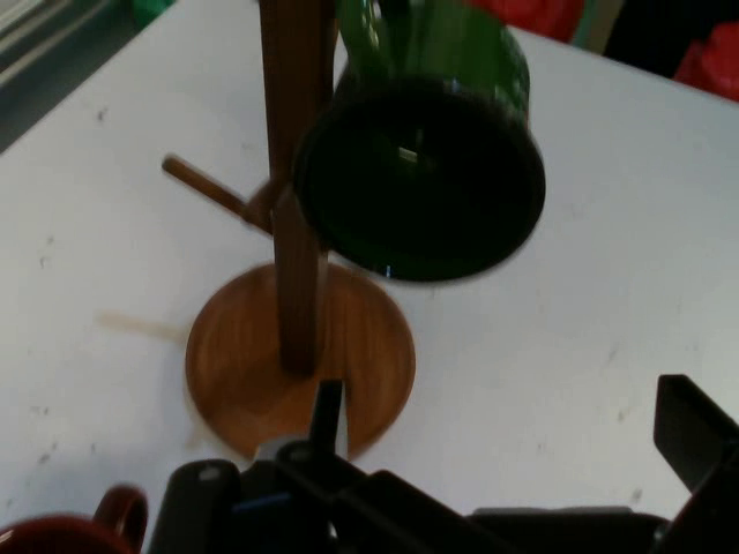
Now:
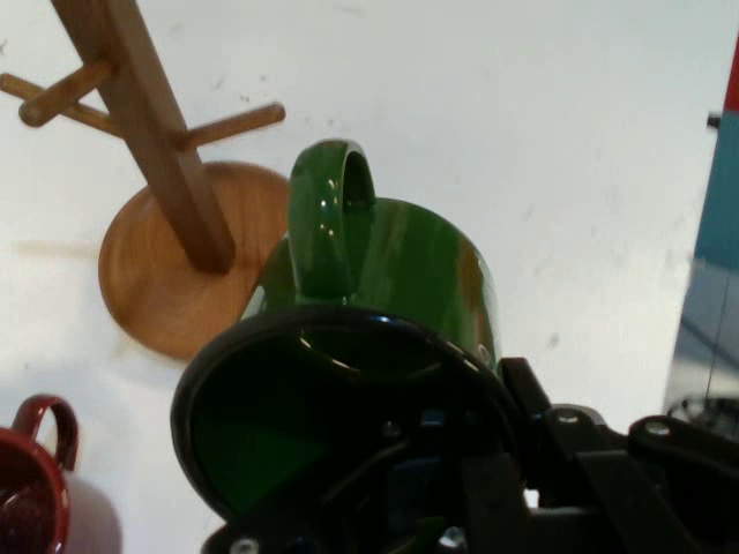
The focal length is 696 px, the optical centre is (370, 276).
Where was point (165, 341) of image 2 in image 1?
[245, 437]
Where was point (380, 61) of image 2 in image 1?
hidden
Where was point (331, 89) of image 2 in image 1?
hidden
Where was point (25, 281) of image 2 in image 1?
[103, 354]
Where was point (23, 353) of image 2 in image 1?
[92, 430]
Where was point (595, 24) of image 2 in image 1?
[677, 182]
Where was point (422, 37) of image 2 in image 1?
hidden
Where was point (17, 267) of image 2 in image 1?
[97, 338]
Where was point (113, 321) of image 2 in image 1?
[189, 408]
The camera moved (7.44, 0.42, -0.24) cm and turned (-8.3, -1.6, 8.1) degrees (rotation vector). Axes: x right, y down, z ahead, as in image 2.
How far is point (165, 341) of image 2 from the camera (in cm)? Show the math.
Same point in image 1: (245, 437)
Lens distortion: small
Corrected for the turn = (245, 437) rotated by (8.3, 1.6, -8.1) degrees = (284, 347)
Parallax in x = 284 - 165 = 119 px
Pixels from centre = 284 - 370 = -86 px
Depth = (focal length · move right - pixels from centre · move ahead) / parallax = (696 · 7.44 - (-86) · (-0.24)) / 119 = (5178.24 - 20.64) / 119 = 5157.6 / 119 = 43.3 cm
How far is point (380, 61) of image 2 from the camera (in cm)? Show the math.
Same point in image 1: hidden, so can't triangulate
Estimated depth ≈ 56.2 cm
